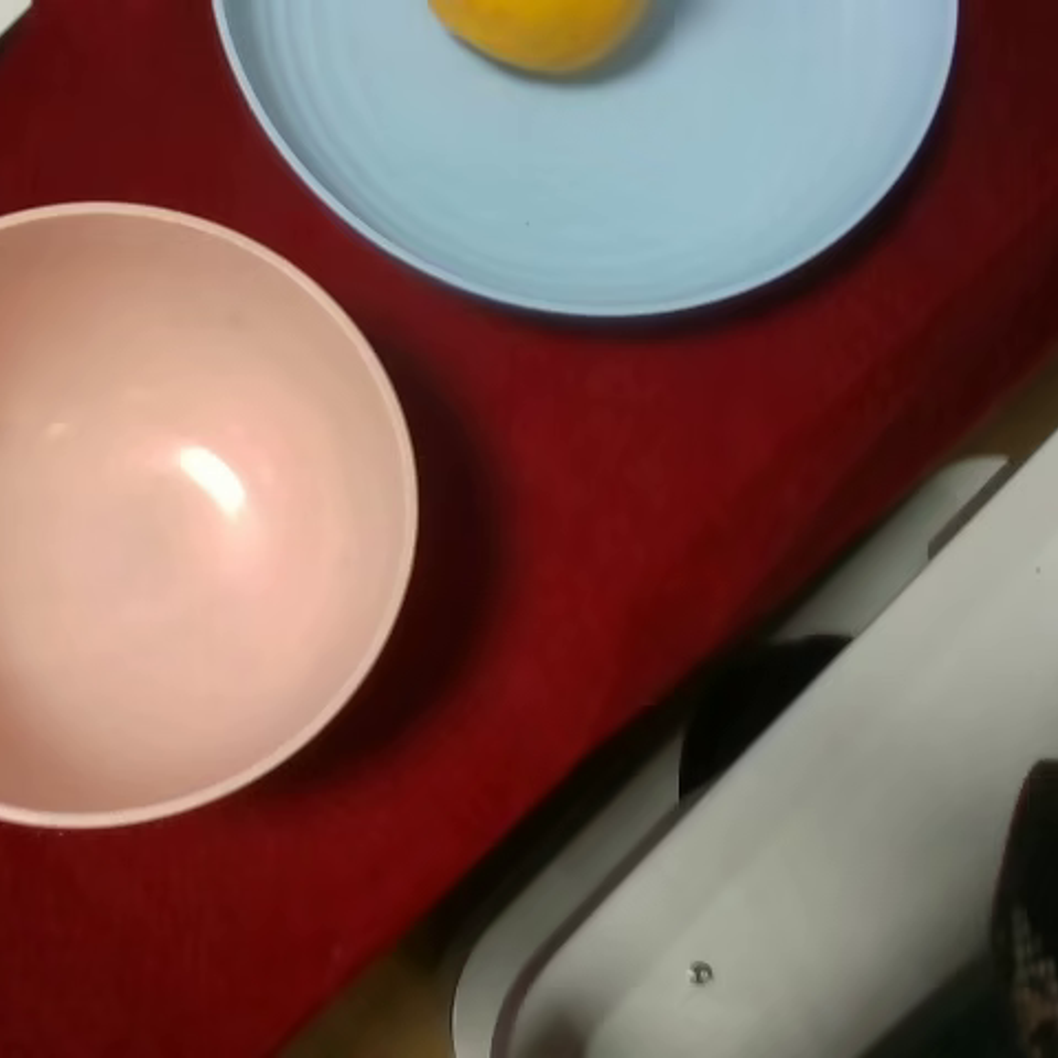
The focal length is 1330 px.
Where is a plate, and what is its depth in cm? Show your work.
Pixel: (673, 177)
Edge pixels: (287, 158), (909, 158)
Span in pixels = 909 - 287 = 622 px
Real span ≈ 17.7 cm
Distance from the camera = focal length * real span / span in pixels = 1330 * 17.7 / 622 = 37.8 cm
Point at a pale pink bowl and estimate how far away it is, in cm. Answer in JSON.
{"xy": [91, 486], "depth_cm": 37.3}
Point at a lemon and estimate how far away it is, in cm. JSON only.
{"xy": [547, 42], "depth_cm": 38.9}
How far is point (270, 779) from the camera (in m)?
0.369
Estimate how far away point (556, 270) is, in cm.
39.4
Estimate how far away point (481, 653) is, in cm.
38.0
